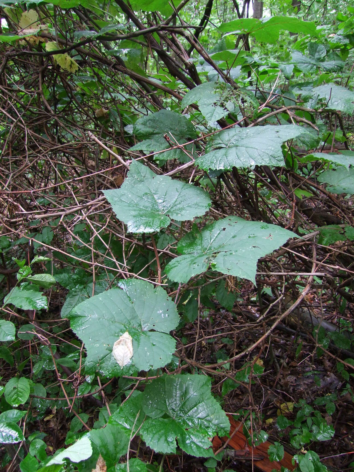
| the white dried leaf at <123, 349> width | 1.0 in |
| est. length of the white dried leaf at <123, 349> | 2.0 in |
